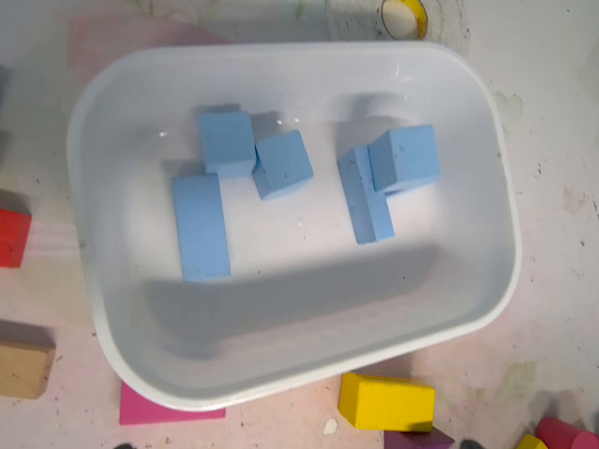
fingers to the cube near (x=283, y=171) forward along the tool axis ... 15.3 centimeters.
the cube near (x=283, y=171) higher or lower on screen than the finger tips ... Higher.
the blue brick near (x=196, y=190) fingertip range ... 16.0 centimeters.
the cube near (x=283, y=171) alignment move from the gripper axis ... 0.7 centimeters left, 2.7 centimeters up.
